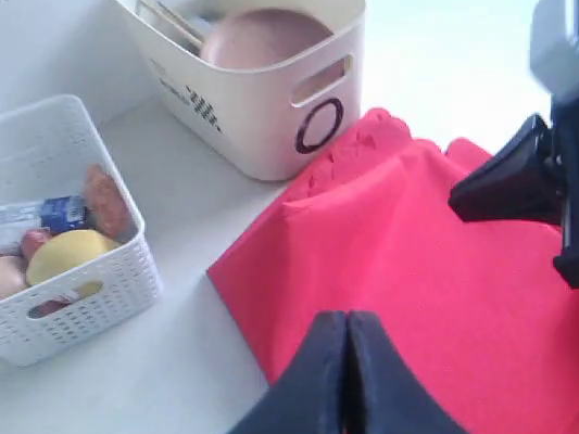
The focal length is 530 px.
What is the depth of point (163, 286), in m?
0.484
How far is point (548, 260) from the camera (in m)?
0.489
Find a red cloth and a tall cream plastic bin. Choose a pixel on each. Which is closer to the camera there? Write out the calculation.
Red cloth: at (573, 383), depth ≈ 41.1 cm
Tall cream plastic bin: at (247, 112), depth ≈ 49.3 cm
Depths: 41.1 < 49.3
Closer to the camera: red cloth
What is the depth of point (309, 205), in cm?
46.7
